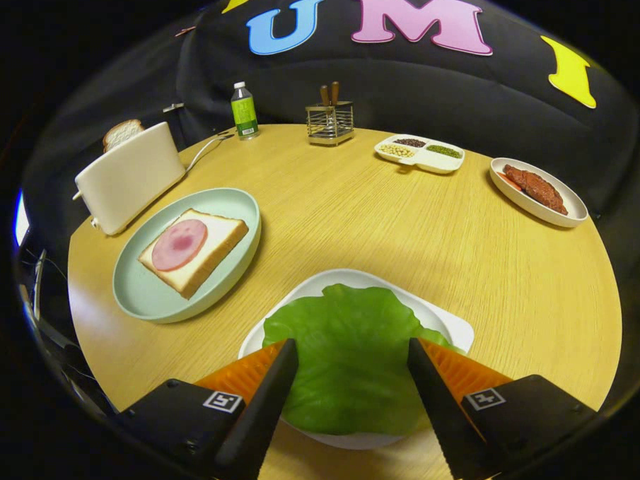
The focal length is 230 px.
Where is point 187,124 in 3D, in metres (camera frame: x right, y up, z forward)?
(-0.700, 0.668, 0.882)

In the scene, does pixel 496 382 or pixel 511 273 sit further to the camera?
pixel 511 273

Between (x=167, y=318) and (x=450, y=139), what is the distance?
0.675 m

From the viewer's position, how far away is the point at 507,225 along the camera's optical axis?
0.230 m

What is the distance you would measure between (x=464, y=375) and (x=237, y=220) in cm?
25.6

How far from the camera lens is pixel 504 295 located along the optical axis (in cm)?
16.1

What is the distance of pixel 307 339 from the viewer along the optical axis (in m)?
0.140

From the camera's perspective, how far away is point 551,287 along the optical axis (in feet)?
0.493

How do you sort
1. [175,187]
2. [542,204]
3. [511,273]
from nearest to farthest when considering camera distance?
1. [511,273]
2. [542,204]
3. [175,187]

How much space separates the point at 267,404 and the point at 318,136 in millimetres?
502

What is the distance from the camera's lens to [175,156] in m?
0.382

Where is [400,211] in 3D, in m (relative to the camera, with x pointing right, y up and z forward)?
(0.096, 0.040, 0.267)

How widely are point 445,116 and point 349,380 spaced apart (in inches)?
24.90

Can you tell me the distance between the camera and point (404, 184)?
316 millimetres

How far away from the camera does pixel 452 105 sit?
40.6 centimetres

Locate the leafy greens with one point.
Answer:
(350,350)

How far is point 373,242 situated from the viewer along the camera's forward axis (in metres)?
0.233

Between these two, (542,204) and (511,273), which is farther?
(542,204)
